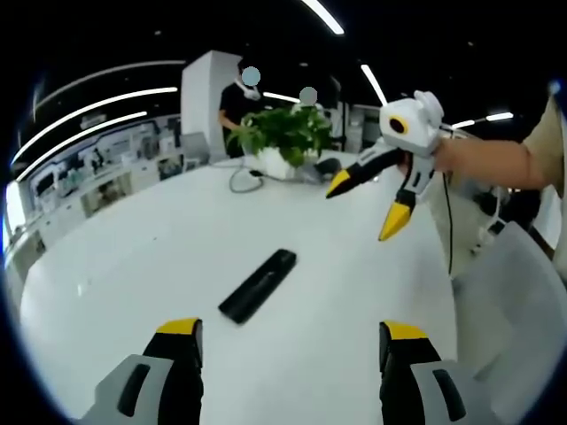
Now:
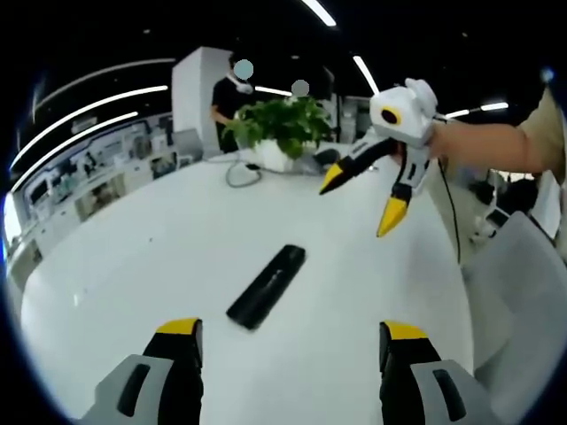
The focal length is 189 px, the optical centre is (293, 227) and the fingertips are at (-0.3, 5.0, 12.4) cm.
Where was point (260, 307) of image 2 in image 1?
[251, 303]
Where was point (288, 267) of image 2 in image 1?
[279, 270]
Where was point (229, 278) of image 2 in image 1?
[225, 277]
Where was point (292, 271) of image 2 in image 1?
[283, 273]
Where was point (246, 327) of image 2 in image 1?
[236, 321]
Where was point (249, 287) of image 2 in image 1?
[241, 285]
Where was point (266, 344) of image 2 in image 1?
[262, 344]
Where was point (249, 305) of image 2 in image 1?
[240, 302]
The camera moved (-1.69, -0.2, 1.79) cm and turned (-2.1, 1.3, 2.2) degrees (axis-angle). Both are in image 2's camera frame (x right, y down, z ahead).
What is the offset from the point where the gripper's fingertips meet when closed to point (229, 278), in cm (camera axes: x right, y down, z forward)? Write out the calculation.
Match in image 1: (225, 277)
Lens distortion: small
With the camera's turn undone = (225, 277) rotated by (2.1, -1.3, -2.2) degrees = (223, 273)
Disparity in x = 223 - 229 = -6 px, too small to triangulate
Depth ~ 25.4 cm
Right of the camera ~ -9.1 cm
Down from the camera ~ 7.3 cm
From the fingertips = (right, down, depth) - fingertips = (-9.1, 7.3, 25.4) - (-0.3, 5.0, 12.4) = (-8.8, 2.3, 13.0) cm
Would closing now pinch that exact spot? no
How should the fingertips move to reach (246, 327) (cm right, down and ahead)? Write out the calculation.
Match in image 1: (236, 321)
Lens distortion: too large to triangulate
Depth ~ 18.2 cm
Right of the camera ~ -5.1 cm
Down from the camera ~ 10.9 cm
From the fingertips = (right, down, depth) - fingertips = (-5.1, 10.9, 18.2) - (-0.3, 5.0, 12.4) = (-4.8, 5.9, 5.8) cm
Would closing now pinch that exact spot? no
